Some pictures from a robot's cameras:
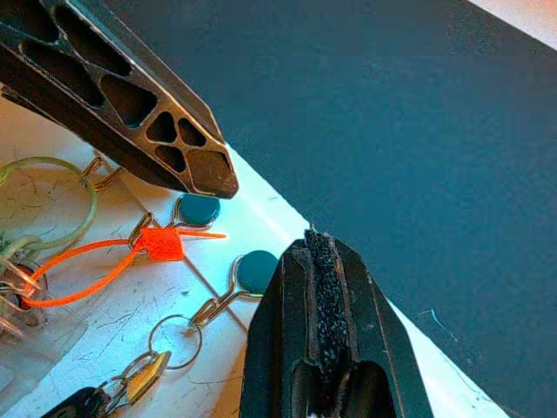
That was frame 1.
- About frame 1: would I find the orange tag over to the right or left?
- Left.
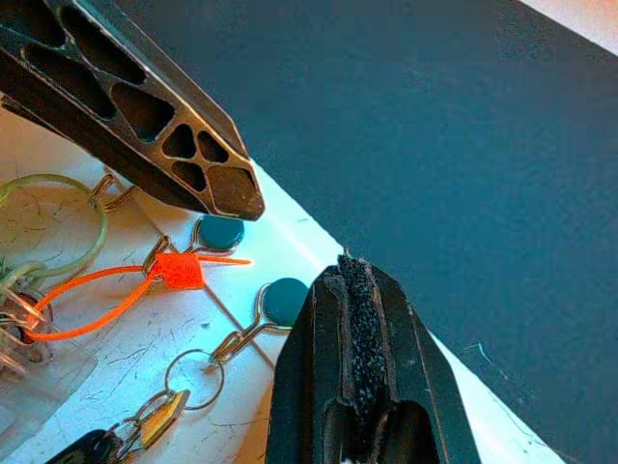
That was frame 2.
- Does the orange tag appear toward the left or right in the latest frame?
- Left.
